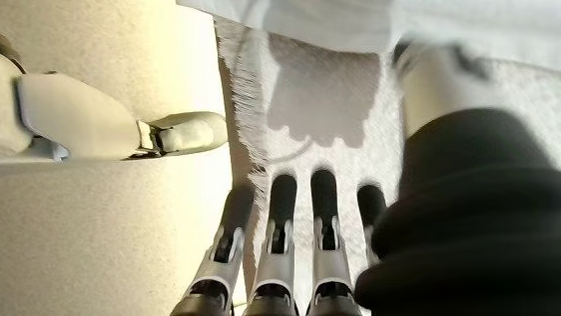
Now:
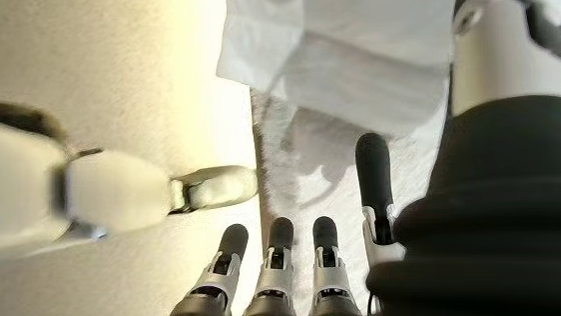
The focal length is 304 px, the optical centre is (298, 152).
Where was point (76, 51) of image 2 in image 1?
out of view
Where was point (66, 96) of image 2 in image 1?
[19, 35]
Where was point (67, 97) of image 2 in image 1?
[21, 36]
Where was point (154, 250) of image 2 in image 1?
[127, 195]
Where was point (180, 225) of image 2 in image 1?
[152, 170]
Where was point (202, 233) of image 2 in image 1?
[174, 178]
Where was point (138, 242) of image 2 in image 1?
[111, 186]
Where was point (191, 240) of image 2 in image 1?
[163, 184]
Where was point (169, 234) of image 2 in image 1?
[142, 179]
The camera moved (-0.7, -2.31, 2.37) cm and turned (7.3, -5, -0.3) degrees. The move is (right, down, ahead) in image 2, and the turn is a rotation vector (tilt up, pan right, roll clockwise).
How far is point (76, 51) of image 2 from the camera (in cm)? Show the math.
Same point in image 1: out of view, so can't triangulate
Depth by eye ≈ 39.8 cm
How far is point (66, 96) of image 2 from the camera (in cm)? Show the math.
Same point in image 1: (19, 35)
Lens distortion: small
Corrected for the turn = (19, 35) rotated by (-7.3, 5, 0.3) degrees = (74, 83)
Shift in y = 83 − 96 = -13 px
Pixels from centre = 83 − 152 = -69 px
Depth = (focal length × move down − pixels from centre × move ahead) / shift = (304 × (-2.31) − (-69) × 2.37) / (-13) = (-702.24 − (-163.53)) / (-13) = -538.71 / (-13) = 41.4 cm
